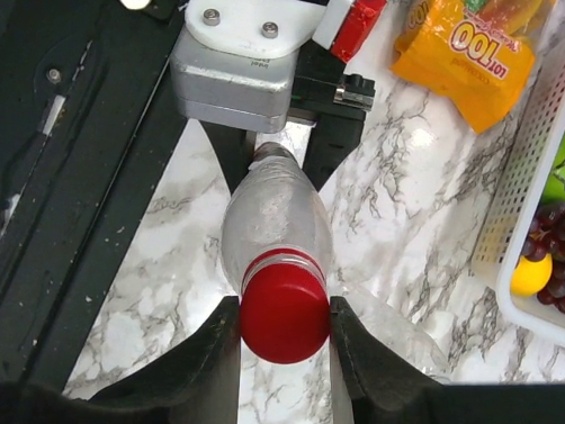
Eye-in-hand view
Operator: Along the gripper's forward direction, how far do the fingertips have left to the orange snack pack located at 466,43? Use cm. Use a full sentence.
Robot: In the pointing direction, the distance still to close between the jaws and the orange snack pack located at 466,43 is 32.5 cm.
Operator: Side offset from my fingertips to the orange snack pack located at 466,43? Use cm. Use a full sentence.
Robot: The left/right displacement of the orange snack pack located at 466,43 relative to the tool tip is 15.8 cm right.
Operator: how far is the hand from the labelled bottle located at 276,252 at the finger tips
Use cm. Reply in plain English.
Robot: Distance from the fingertips to the labelled bottle located at 276,252: 2.5 cm.
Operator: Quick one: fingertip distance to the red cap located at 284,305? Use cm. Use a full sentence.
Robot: The red cap located at 284,305 lies roughly 1.1 cm from the fingertips.
